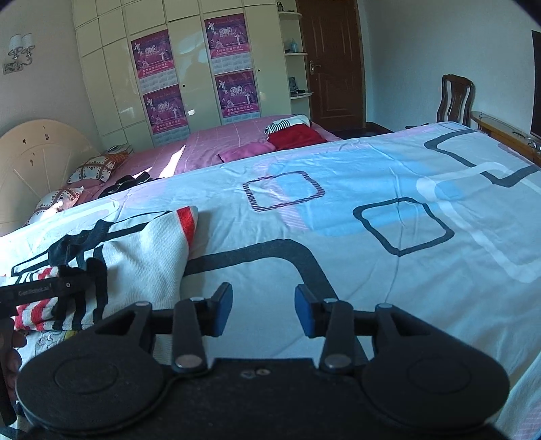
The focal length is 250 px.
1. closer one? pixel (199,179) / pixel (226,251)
pixel (226,251)
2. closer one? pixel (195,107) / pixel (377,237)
pixel (377,237)
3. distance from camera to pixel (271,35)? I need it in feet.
6.4
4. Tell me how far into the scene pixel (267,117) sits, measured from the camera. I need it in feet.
6.4
